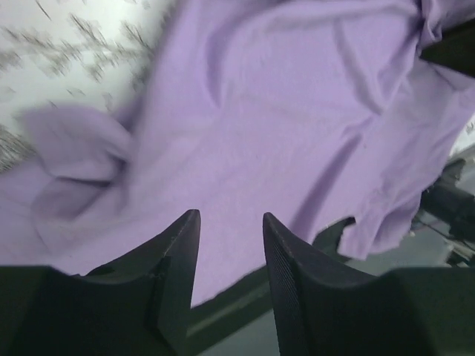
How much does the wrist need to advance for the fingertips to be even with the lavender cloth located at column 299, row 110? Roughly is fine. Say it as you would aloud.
fourteen centimetres
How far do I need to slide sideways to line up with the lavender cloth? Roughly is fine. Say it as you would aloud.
right six centimetres
